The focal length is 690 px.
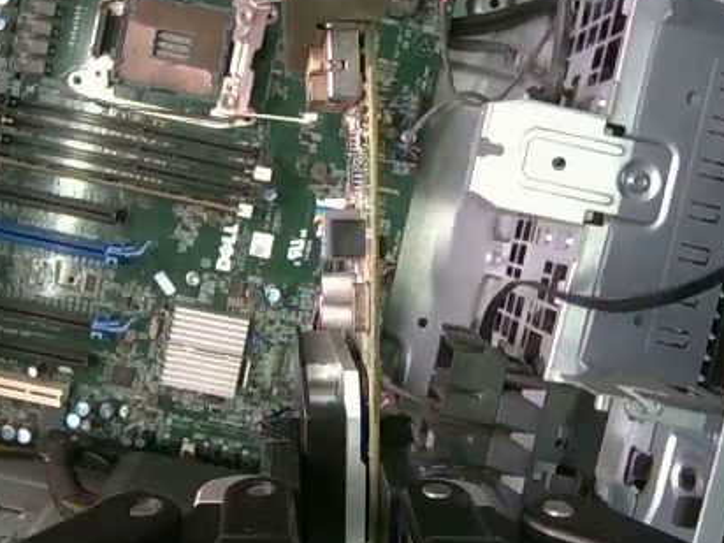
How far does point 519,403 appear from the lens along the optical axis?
323 mm

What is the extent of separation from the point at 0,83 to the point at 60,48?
3.8 cm

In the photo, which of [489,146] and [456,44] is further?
[456,44]

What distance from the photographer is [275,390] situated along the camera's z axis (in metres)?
0.39

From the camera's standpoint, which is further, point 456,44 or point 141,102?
point 456,44

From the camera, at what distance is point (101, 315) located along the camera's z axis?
1.214ft

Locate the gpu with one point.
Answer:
(340, 280)

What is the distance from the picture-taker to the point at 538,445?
322 mm

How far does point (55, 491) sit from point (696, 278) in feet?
0.99

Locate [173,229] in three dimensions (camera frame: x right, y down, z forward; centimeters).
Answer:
(-10.4, -2.3, 37.1)

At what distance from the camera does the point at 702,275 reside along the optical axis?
32.2 cm

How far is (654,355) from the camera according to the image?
0.32 metres

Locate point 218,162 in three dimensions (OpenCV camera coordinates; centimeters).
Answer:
(-7.8, -5.9, 36.8)

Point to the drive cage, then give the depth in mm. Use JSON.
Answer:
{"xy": [617, 208], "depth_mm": 314}

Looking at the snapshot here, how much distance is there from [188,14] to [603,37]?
210 mm

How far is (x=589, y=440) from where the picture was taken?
1.063 feet

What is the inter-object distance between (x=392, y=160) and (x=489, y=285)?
3.74 inches

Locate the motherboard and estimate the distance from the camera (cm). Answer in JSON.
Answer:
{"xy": [176, 183], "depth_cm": 36.7}

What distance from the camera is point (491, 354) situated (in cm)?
32.2

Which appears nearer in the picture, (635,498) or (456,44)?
(635,498)
